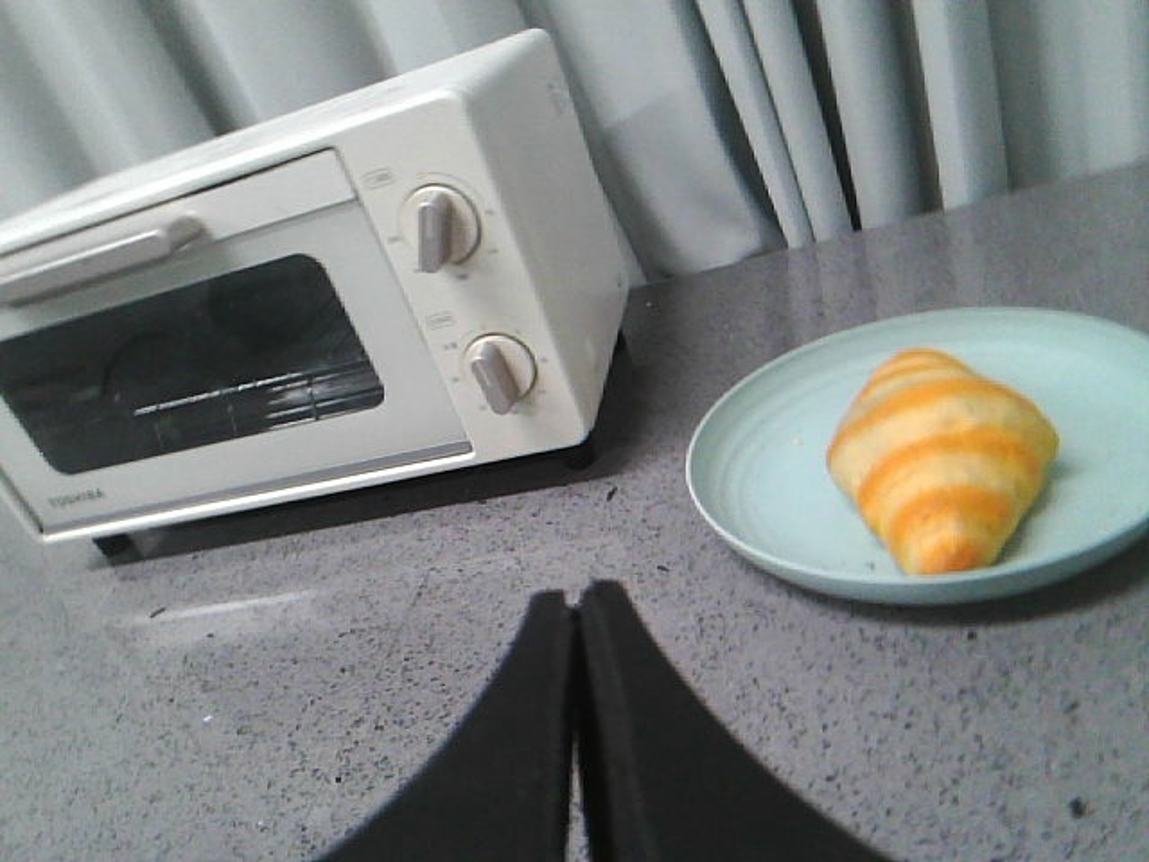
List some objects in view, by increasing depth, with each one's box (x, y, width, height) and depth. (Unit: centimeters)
1. croissant: [826, 348, 233, 227], 32.1 cm
2. white toaster oven: [0, 31, 628, 510], 42.1 cm
3. light blue plate: [686, 309, 463, 296], 42.3 cm
4. gray curtain: [0, 0, 1149, 282], 66.2 cm

